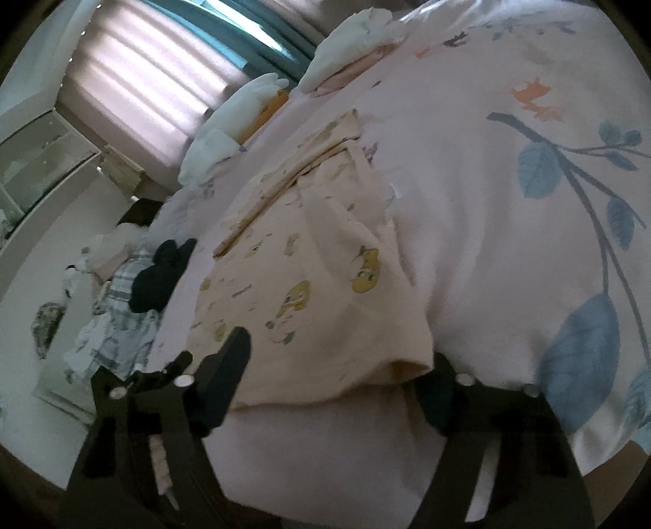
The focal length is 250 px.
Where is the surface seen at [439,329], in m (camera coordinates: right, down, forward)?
(0.045, 0.023, 0.088)

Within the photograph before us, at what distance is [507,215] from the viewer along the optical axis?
8.4cm

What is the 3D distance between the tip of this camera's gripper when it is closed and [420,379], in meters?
0.062

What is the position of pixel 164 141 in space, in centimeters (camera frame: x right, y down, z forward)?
(-105.8, -85.0, 125.1)

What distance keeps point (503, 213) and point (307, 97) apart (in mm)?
616

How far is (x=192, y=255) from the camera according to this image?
768mm

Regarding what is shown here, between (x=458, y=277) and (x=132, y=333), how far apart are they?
92.7cm

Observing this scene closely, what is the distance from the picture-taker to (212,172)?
0.738 metres

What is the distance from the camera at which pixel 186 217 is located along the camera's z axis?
0.927 m

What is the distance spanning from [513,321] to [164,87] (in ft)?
5.860

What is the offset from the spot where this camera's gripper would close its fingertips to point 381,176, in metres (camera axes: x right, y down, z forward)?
(0.041, -0.105, 0.043)

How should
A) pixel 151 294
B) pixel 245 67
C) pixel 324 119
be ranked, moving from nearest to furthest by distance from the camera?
pixel 324 119
pixel 151 294
pixel 245 67

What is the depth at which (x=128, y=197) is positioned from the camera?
1356 millimetres

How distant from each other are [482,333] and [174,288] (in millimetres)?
832

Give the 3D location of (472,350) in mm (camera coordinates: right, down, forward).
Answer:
(52, 28, 73)

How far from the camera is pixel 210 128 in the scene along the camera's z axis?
27.07 inches

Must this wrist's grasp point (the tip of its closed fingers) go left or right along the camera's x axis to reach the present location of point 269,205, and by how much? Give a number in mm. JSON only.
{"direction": "left", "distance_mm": 77}

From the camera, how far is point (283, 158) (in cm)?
46.2

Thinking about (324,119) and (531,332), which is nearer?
(531,332)

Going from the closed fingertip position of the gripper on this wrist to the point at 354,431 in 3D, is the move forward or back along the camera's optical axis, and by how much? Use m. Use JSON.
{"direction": "back", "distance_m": 0.036}

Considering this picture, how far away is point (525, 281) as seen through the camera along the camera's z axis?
0.068 m

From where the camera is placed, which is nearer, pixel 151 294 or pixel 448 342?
pixel 448 342

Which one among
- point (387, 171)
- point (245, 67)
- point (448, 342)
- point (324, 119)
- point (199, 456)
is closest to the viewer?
point (199, 456)

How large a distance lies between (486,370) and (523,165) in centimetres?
9.7

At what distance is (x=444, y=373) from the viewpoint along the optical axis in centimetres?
7.2

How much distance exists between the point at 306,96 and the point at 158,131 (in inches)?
51.72

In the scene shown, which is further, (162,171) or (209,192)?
(162,171)
